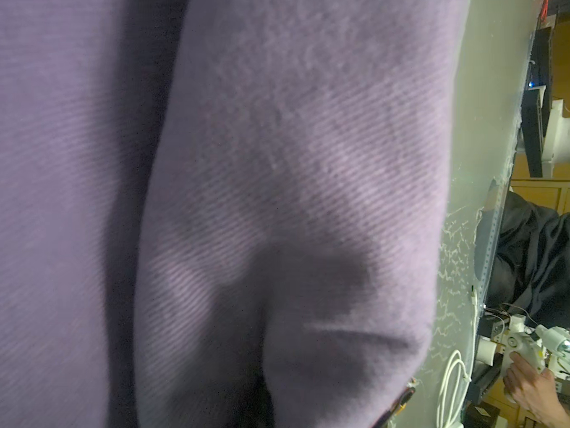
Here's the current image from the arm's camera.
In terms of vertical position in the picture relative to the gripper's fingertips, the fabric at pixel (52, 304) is further up.
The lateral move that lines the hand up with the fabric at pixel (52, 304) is 4.9 cm to the left.
